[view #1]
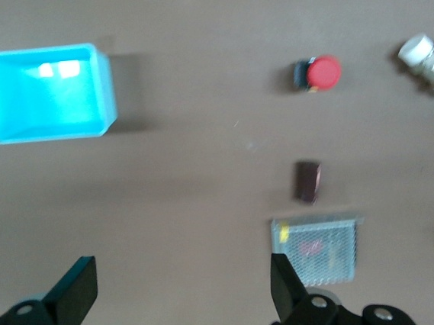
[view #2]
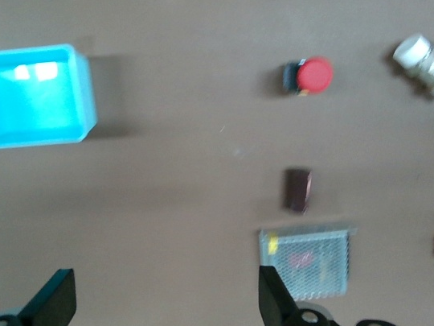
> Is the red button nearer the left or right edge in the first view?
right
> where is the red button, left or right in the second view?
right
